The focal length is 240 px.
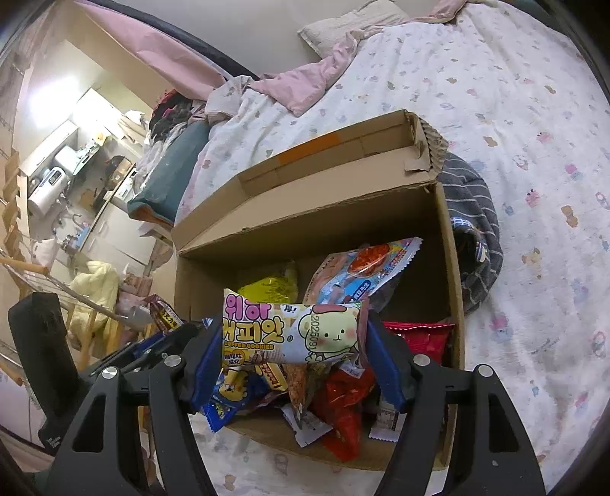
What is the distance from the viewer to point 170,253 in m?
2.081

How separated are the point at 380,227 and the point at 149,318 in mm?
1730

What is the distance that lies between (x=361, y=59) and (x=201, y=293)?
0.755 metres

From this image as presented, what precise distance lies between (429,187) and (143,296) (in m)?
2.450

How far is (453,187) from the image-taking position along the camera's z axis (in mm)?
188

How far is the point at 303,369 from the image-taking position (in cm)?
14.5

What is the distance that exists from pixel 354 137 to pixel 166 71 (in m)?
0.918

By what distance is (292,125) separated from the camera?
0.577m

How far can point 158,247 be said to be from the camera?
2384mm

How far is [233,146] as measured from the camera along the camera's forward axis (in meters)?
0.558

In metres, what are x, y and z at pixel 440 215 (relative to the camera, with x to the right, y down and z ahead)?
(0.088, -0.023, 0.122)

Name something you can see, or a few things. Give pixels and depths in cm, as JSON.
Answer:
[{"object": "yellow-and-pink coffee cookie packet", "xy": [290, 330], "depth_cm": 10.4}, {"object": "yellow bag", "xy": [273, 286], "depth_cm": 24.8}, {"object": "brown packet", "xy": [162, 315], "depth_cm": 16.9}, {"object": "cardboard box", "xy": [317, 225], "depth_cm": 18.6}, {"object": "striped grey cloth", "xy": [473, 237], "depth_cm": 15.3}]

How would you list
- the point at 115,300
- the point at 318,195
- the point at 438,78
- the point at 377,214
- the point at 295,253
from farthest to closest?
the point at 115,300 → the point at 438,78 → the point at 295,253 → the point at 318,195 → the point at 377,214

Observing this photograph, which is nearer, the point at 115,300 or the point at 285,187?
the point at 285,187

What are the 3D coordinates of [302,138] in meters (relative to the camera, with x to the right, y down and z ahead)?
(0.015, -0.258, 0.482)

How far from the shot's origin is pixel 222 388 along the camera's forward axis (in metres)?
0.172

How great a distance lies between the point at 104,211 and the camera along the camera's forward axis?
1.939 m

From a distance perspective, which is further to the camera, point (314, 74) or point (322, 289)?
point (314, 74)
